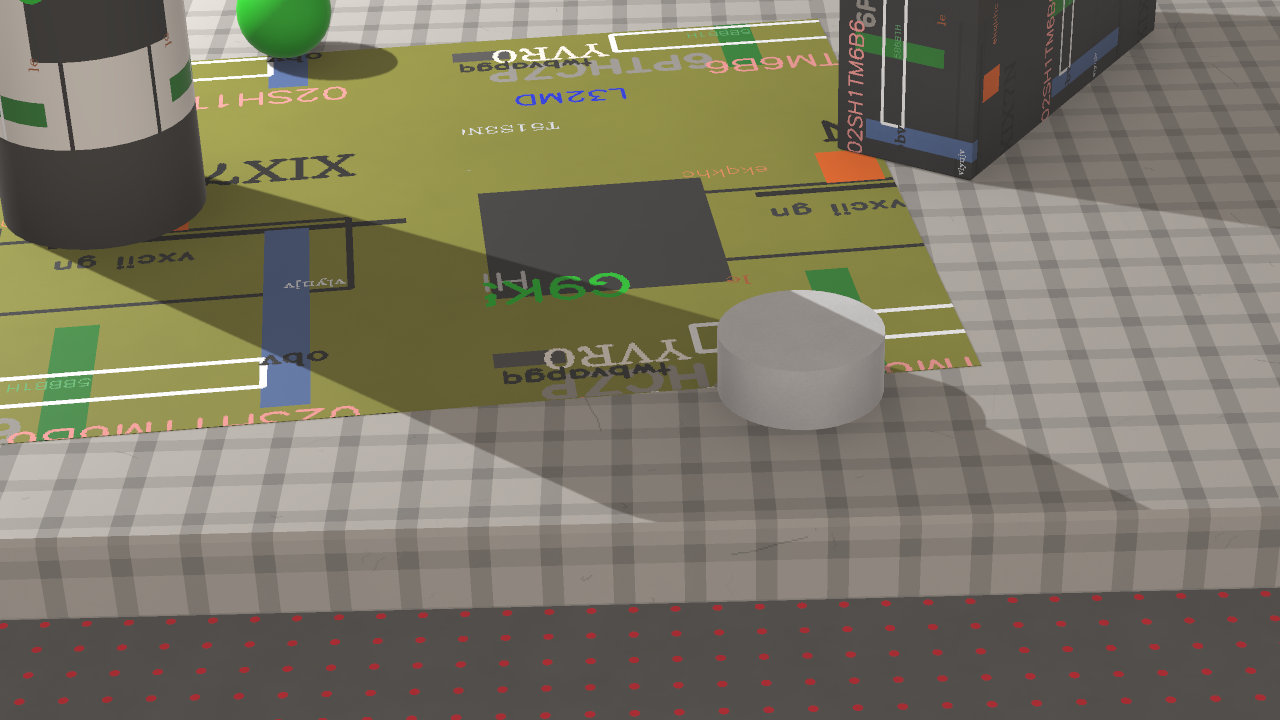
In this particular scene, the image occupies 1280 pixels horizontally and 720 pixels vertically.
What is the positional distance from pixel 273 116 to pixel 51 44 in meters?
0.152

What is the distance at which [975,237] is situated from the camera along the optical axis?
927 mm

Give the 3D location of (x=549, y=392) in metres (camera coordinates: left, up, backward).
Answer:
(0.030, -0.011, -0.837)

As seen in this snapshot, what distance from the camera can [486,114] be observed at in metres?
1.032

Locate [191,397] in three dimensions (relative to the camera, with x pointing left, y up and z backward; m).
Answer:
(0.147, -0.012, -0.840)

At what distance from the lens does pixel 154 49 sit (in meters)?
0.913

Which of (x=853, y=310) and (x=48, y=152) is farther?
(x=48, y=152)

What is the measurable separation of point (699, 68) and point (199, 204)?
227 millimetres

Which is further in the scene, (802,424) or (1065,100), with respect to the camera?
(1065,100)

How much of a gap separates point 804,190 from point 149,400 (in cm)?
26.7

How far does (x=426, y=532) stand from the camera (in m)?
0.769

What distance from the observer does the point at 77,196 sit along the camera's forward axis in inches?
36.41

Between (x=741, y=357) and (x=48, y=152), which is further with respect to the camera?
(x=48, y=152)

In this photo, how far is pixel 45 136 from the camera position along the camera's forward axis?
0.914 m

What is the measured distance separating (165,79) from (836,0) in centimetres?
33.6

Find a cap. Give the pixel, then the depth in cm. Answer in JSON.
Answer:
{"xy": [800, 359], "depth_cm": 80.8}

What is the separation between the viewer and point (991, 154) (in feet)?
3.203

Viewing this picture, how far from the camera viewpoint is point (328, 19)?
1.078 m
